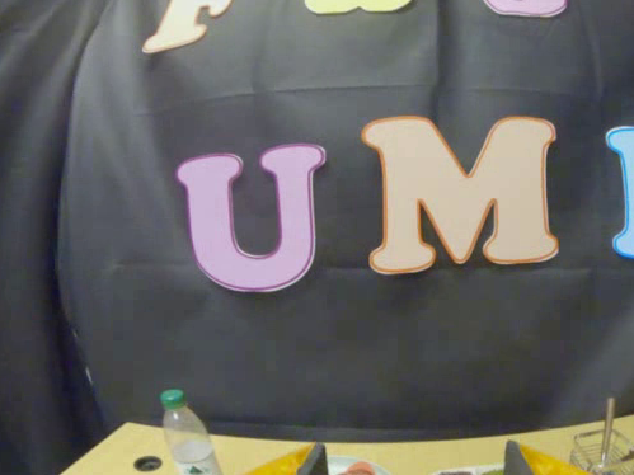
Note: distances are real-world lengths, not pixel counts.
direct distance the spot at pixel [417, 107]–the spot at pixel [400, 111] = 1.3 inches.
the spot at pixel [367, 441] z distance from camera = 31.2 inches.
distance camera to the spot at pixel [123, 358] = 35.1 inches.
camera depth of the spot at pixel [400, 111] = 30.6 inches.
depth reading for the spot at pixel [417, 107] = 30.3 inches.
